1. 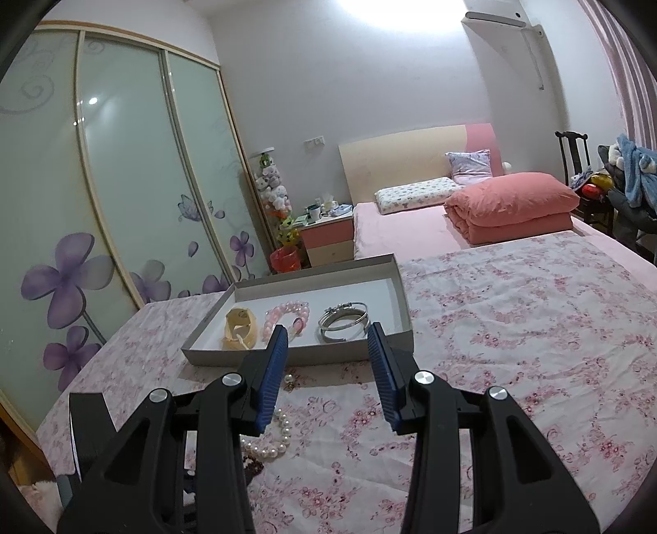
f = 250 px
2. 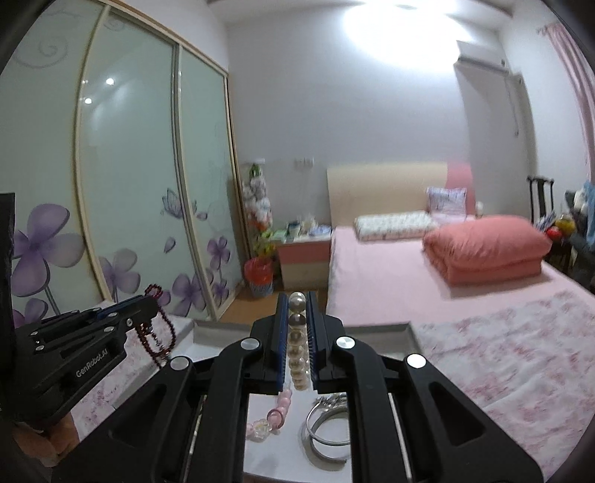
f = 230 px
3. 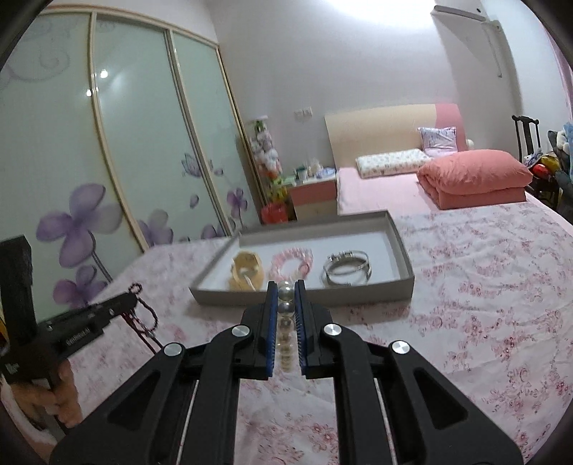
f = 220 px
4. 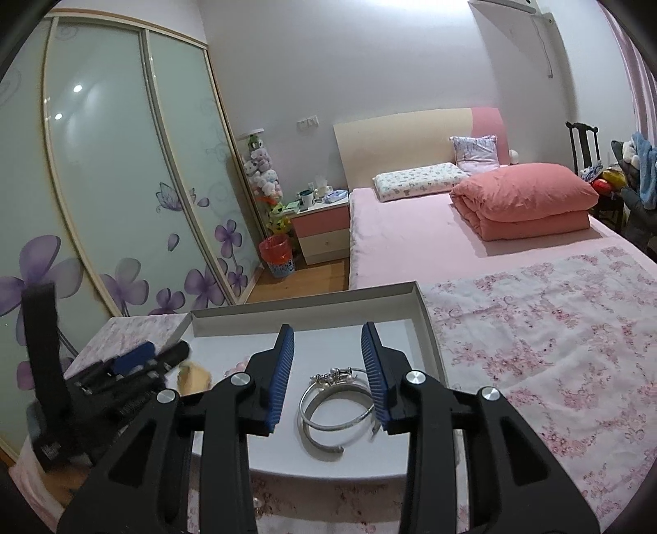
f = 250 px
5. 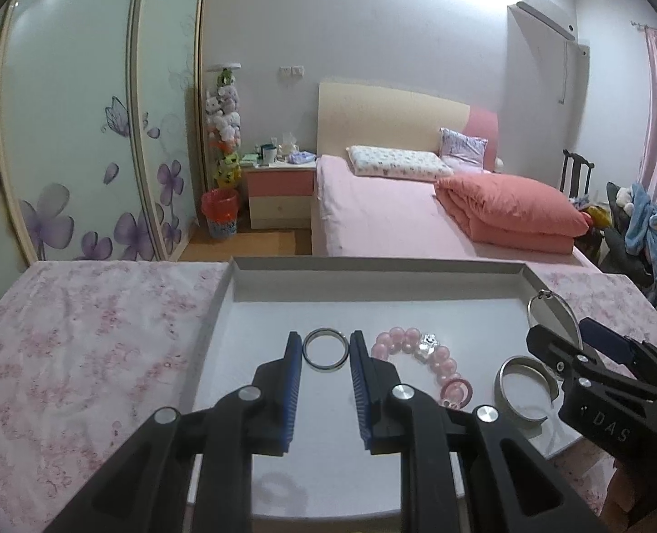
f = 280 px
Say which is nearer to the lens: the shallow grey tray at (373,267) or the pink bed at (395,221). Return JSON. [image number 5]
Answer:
{"result": "shallow grey tray"}
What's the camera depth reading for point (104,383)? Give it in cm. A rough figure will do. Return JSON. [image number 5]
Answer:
{"result_cm": 15}
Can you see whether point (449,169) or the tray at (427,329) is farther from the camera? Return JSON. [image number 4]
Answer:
{"result": "point (449,169)"}
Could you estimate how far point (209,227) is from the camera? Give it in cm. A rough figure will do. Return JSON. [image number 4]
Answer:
{"result_cm": 156}
